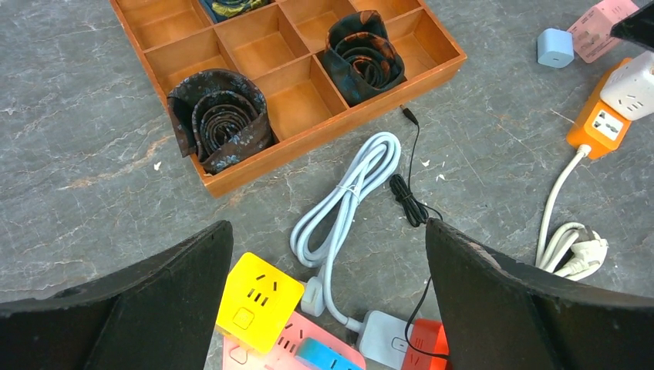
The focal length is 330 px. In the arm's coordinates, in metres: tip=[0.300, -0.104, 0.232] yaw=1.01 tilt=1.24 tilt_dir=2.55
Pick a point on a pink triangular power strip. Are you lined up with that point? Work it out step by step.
Pink triangular power strip: pixel (287, 346)
Going straight down, the gripper lands at: (307, 275)
Error right in the image ≈ -0.019 m
Error up in the image ≈ -0.066 m
Image right, in the arm's axes = (cos(yaw), sin(yaw)) = (cos(1.01), sin(1.01)) = (0.532, 0.847)
Image up, in the arm's axes = (-sin(yaw), cos(yaw)) = (-0.847, 0.532)
Move = error right × image right + error up × image up = -0.019 × (0.532, 0.847) + (-0.066) × (-0.847, 0.532) = (0.046, -0.051) m
Target = tip + move = (0.300, -0.104) + (0.046, -0.051) = (0.346, -0.155) m
Distance to move = √(0.046² + (-0.051)²) = 0.069 m
Lined up (within 0.02 m)? 0.069 ≥ 0.02, so no
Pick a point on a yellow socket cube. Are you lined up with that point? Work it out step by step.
Yellow socket cube: pixel (262, 294)
Going straight down, the gripper lands at: (307, 275)
Error right in the image ≈ -0.038 m
Error up in the image ≈ -0.024 m
Image right, in the arm's axes = (cos(yaw), sin(yaw)) = (cos(1.01), sin(1.01)) = (0.532, 0.847)
Image up, in the arm's axes = (-sin(yaw), cos(yaw)) = (-0.847, 0.532)
Move = error right × image right + error up × image up = -0.038 × (0.532, 0.847) + (-0.024) × (-0.847, 0.532) = (0.000, -0.045) m
Target = tip + move = (0.300, -0.104) + (0.000, -0.045) = (0.300, -0.149) m
Distance to move = √(0.000² + (-0.045)²) = 0.045 m
Lined up (within 0.02 m)? 0.045 ≥ 0.02, so no
